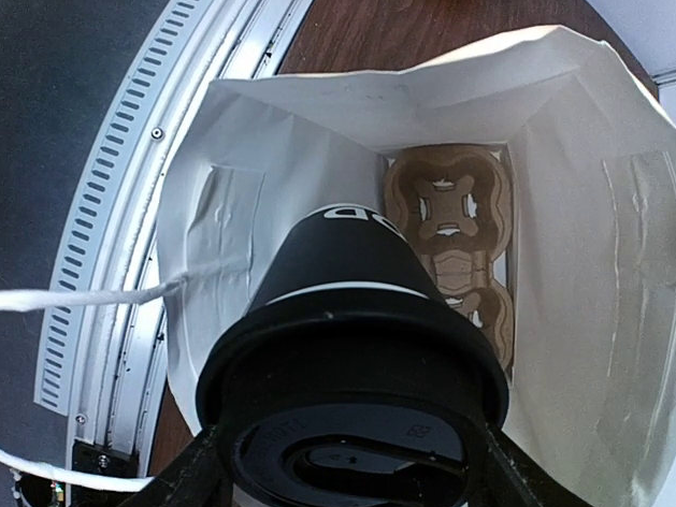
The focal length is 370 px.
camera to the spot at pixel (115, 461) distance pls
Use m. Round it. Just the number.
0.27

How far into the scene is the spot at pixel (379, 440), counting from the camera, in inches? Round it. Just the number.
3

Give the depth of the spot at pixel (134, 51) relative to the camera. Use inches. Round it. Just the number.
10

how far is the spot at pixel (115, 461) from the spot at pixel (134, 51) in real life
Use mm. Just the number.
391

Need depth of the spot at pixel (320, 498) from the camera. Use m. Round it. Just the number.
0.09

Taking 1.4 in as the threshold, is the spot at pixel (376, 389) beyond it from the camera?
yes

